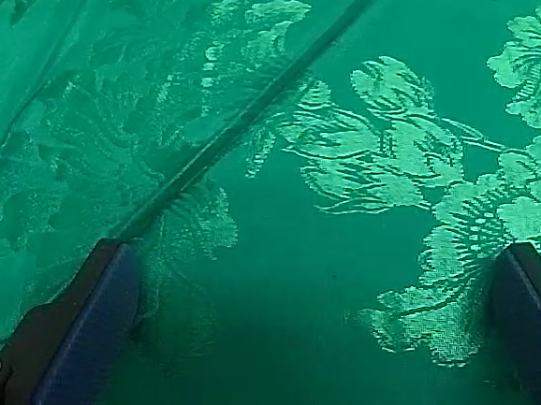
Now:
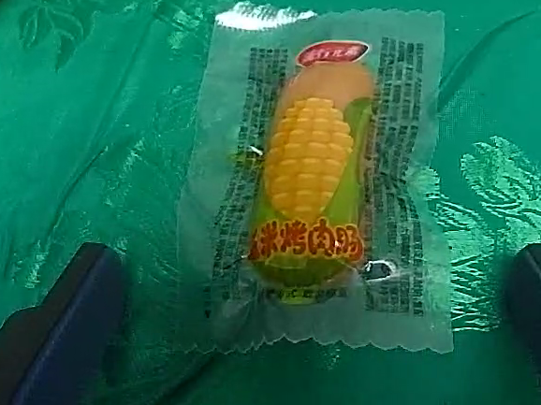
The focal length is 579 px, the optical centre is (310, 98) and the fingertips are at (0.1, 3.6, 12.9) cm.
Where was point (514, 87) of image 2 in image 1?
[404, 18]
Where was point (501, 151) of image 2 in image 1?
[389, 68]
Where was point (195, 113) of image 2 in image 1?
[125, 51]
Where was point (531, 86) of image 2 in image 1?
[421, 17]
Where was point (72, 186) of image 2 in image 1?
[19, 112]
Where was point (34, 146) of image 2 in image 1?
out of view
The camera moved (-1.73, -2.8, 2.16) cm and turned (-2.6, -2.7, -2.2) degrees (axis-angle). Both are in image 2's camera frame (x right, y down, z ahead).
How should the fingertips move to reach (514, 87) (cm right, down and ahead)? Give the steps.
Same point in image 1: (404, 18)
Lens distortion: small
Without the rotation = (404, 18) rotated by (2.6, 2.7, 2.2) degrees = (437, -6)
Shift in y = -6 - 87 = -93 px
Pixels from centre = -6 - 98 = -104 px
Depth = (focal length · move down - pixels from centre · move ahead) / shift = (579 · (-2.8) - (-104) · 2.16) / (-93) = (-1621.2 - (-224.64)) / (-93) = -1396.56 / (-93) = 15.0 cm
Right of the camera ≈ 5.6 cm
Down from the camera ≈ -0.3 cm
Offset = (right, down, depth) - fingertips = (5.6, -0.3, 15.0) - (0.1, 3.6, 12.9) = (5.5, -3.9, 2.1) cm
Between the fingers? no
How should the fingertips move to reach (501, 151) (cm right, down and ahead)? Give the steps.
Same point in image 1: (389, 68)
Lens distortion: small
Without the rotation = (389, 68) rotated by (2.6, 2.7, 2.2) degrees = (419, 45)
Shift in y = 45 - 151 = -106 px
Pixels from centre = 45 - 98 = -53 px
Depth = (focal length · move down - pixels from centre · move ahead) / shift = (579 · (-2.8) - (-53) · 2.16) / (-106) = (-1621.2 - (-114.48)) / (-106) = -1506.72 / (-106) = 14.2 cm
Right of the camera ≈ 4.9 cm
Down from the camera ≈ 1.4 cm
Offset = (right, down, depth) - fingertips = (4.9, 1.4, 14.2) - (0.1, 3.6, 12.9) = (4.8, -2.2, 1.3) cm
Between the fingers? no
